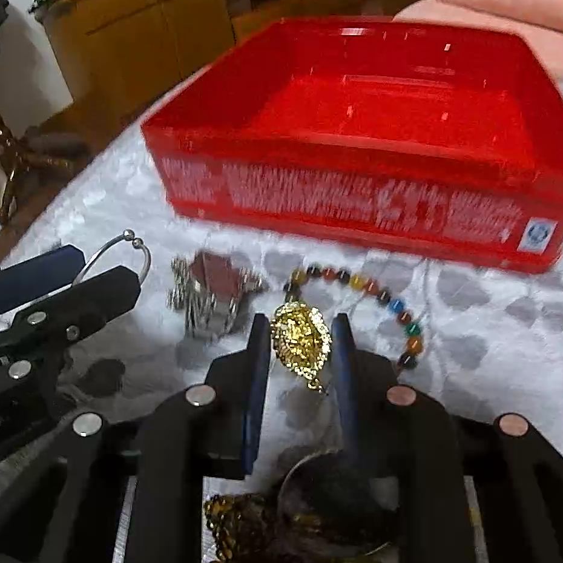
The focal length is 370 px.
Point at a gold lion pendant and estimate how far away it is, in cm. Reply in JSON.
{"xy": [301, 335], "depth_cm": 12.4}
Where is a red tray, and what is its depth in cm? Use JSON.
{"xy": [459, 160], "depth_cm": 14.3}
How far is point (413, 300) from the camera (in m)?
0.177
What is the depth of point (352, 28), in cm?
31.8
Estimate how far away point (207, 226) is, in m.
0.232
